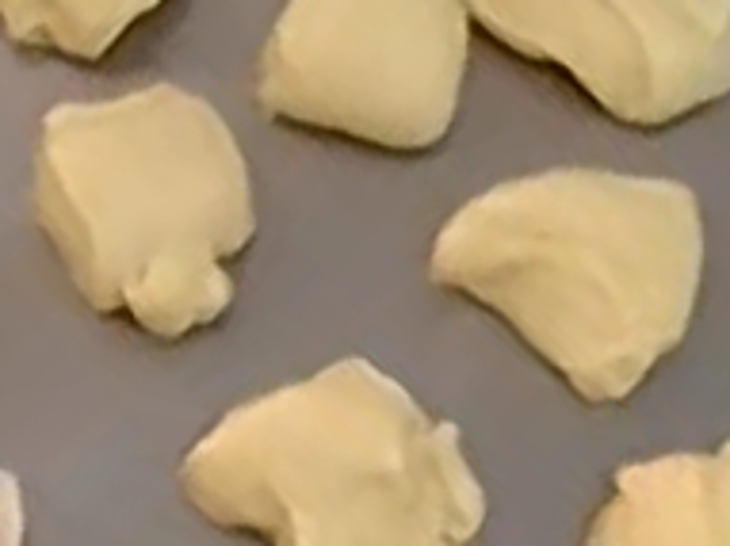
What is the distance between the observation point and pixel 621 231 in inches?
26.14

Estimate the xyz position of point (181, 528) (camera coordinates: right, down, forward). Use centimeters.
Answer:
(-4.9, 6.9, 63.6)

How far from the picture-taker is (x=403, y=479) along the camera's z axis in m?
0.614

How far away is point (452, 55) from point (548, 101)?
0.035 meters

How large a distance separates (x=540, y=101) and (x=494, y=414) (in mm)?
101

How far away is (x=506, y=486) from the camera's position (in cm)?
66.0

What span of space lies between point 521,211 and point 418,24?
2.86 inches

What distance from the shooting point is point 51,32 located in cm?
68.6

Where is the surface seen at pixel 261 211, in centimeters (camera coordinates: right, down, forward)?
(-3.0, -1.8, 68.9)

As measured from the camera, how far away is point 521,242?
25.77 inches

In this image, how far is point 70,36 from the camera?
26.99 inches

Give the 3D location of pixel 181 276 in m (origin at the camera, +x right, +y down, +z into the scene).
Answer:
(-0.051, 0.001, 0.652)

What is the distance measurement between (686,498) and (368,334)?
0.106 meters

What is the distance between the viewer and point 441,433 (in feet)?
2.098

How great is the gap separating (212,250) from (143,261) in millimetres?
21

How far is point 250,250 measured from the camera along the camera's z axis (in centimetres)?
67.9

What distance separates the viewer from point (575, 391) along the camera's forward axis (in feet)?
2.176

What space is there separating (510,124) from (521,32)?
2.7 cm
